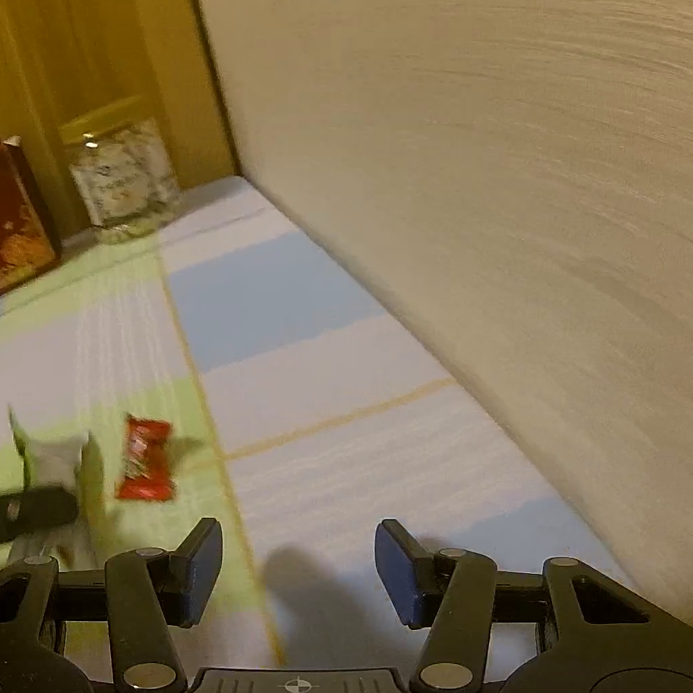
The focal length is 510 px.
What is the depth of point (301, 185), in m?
0.372
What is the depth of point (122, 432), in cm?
26.1
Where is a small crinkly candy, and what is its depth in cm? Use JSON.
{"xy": [146, 479], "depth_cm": 22.0}
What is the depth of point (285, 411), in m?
0.245
